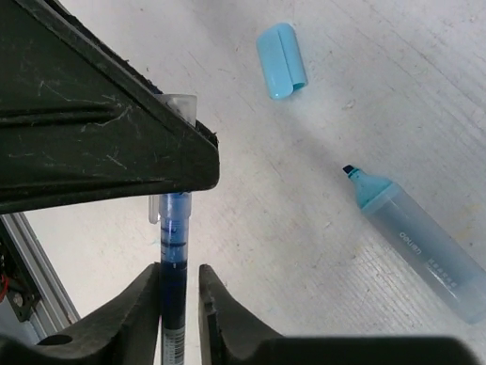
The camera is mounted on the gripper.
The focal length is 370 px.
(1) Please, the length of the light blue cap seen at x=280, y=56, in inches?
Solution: About 1.7 in.
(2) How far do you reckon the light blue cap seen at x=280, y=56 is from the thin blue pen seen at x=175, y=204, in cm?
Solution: They're about 14.2 cm apart.
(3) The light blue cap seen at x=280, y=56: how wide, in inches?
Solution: 0.9 in
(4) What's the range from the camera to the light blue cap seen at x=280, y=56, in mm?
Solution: Around 216 mm.
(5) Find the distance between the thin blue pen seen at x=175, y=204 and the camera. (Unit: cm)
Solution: It's 12.6 cm away.
